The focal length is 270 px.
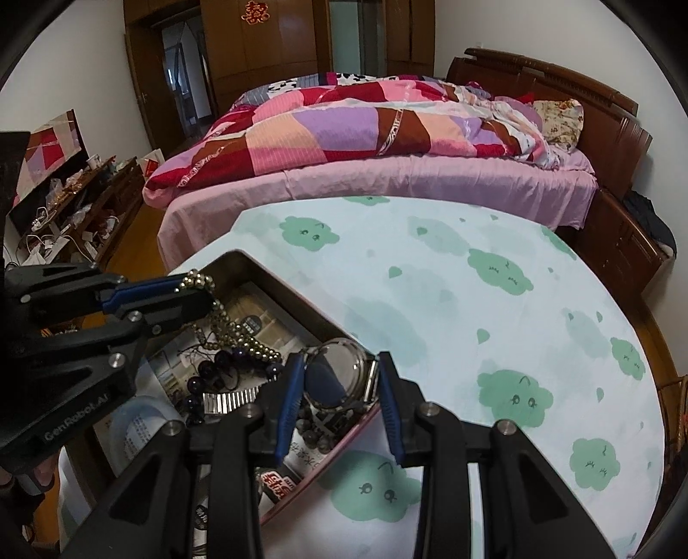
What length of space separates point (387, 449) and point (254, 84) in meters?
3.220

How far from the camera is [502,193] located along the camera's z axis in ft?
2.449

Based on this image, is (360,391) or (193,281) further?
(193,281)

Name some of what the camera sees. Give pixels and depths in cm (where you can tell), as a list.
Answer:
- brassy bead strand (228,322)
- watch (336,374): 10.8 cm
- purple beads (211,368): 16.1 cm
- pink-and-purple patchwork quilt (344,120): 66.1 cm

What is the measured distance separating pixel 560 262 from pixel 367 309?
0.742 ft

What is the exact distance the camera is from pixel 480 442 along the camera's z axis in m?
0.061

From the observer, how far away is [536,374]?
0.148m

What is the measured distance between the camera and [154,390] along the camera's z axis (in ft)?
0.500

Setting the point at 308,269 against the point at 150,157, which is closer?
the point at 308,269

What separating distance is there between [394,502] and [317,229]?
0.780ft

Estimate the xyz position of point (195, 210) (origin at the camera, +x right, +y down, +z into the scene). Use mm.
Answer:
(-398, -236, 644)

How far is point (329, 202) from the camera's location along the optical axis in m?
0.285

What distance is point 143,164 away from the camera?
185.5 centimetres

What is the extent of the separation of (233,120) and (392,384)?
1284 millimetres

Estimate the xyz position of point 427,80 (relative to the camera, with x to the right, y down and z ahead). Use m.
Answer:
(0.724, -1.685, 1.480)

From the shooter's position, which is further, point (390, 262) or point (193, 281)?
point (390, 262)

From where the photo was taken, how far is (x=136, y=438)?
0.123m

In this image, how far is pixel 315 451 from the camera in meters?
0.134
